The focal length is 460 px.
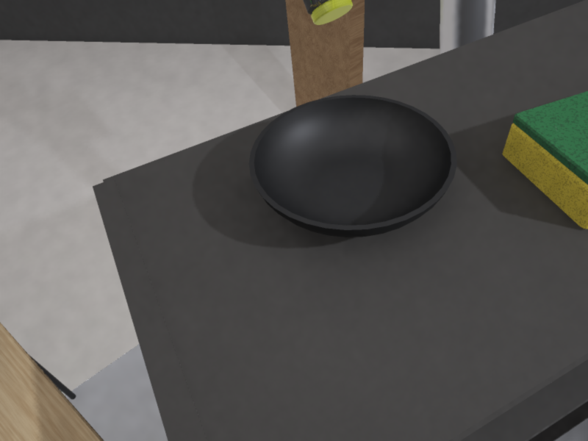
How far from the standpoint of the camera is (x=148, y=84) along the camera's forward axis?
105.92 inches

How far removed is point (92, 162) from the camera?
2.24 m

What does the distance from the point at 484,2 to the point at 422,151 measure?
0.29m

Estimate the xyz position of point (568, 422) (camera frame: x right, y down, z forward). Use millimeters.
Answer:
(304, 223, 504)

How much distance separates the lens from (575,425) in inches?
19.74

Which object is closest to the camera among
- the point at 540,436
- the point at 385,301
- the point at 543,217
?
the point at 385,301

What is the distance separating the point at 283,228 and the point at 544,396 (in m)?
0.26

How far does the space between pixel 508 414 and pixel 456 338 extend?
0.19 m

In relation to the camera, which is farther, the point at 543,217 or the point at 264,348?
the point at 543,217

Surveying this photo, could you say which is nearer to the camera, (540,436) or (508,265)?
(508,265)

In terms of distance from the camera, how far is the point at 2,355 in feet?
1.01

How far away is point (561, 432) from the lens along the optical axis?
49.8 centimetres

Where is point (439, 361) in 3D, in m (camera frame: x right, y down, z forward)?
(0.066, 0.064, 0.206)

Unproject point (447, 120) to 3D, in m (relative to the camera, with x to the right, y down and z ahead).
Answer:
(0.109, -0.071, 0.321)

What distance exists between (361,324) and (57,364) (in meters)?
1.60

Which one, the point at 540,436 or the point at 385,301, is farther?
the point at 540,436

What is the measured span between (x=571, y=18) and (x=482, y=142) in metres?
0.20

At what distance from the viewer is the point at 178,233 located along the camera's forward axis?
0.27 meters

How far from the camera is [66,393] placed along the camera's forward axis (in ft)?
1.88

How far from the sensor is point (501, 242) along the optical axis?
0.809ft

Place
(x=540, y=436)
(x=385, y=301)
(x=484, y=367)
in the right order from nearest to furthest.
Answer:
(x=484, y=367) → (x=385, y=301) → (x=540, y=436)

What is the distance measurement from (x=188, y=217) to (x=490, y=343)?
0.593ft

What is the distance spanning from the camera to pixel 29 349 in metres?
1.57
